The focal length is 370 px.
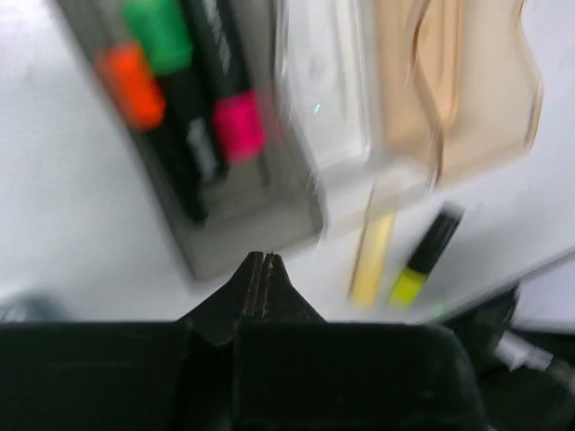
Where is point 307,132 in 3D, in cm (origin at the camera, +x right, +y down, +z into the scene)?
(1.3, -5.6, 24.9)

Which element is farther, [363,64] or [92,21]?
[363,64]

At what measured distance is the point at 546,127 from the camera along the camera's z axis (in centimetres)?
33.9

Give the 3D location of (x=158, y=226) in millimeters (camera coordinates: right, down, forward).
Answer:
(-85, 7, 239)

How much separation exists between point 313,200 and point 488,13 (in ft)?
0.59

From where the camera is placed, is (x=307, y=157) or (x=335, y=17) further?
(x=307, y=157)

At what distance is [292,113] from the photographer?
0.24 m

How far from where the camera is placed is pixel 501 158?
336mm

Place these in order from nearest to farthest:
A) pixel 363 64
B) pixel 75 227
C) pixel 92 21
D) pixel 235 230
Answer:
pixel 92 21 < pixel 75 227 < pixel 363 64 < pixel 235 230

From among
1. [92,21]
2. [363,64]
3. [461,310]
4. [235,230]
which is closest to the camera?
[92,21]

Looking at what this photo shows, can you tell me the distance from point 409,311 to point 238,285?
1.108ft

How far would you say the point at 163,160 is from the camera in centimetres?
19.2

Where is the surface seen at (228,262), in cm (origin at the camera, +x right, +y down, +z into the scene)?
(-4.4, 3.6, 27.5)

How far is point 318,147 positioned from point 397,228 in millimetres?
121

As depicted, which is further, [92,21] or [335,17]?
[335,17]

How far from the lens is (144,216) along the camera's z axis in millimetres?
233

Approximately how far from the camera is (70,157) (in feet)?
0.65

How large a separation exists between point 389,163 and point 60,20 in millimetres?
228

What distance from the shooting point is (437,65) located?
26.3 centimetres

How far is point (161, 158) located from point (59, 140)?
5.8cm

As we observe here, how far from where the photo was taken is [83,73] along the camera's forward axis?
0.602 feet

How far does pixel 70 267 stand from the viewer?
0.751 ft
